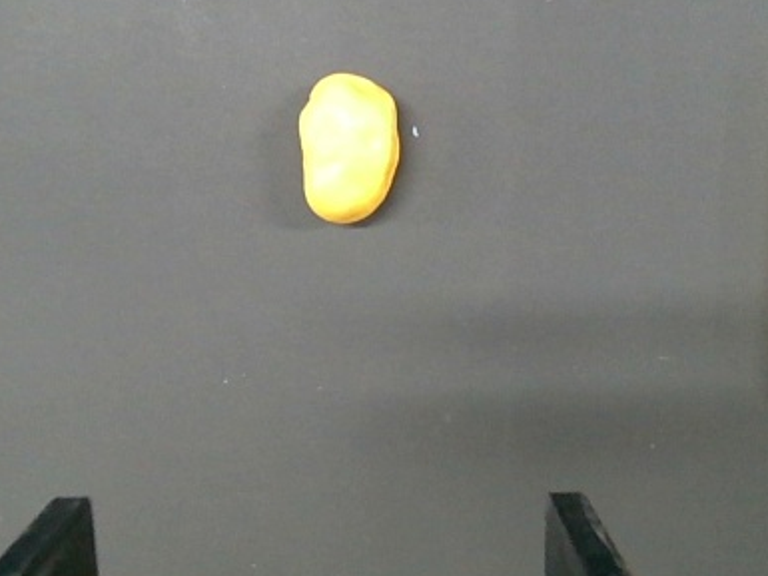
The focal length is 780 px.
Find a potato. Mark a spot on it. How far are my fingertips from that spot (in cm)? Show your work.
Where the fingertips would meet: at (322, 545), depth ~ 16.4 cm
Potato: at (352, 148), depth ~ 47.0 cm
Forward = object depth - fingertip depth = 47.0 - 16.4 = 30.6 cm
Right of the fingertips ~ -0.1 cm
Down from the fingertips ~ -12.6 cm
Total distance = sqrt(forward**2 + right**2 + down**2) = sqrt(30.6**2 + (-0.1)**2 + (-12.6)**2) = 33.1 cm
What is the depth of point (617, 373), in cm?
53.9
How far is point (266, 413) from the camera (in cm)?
55.2
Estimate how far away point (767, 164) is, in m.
0.512
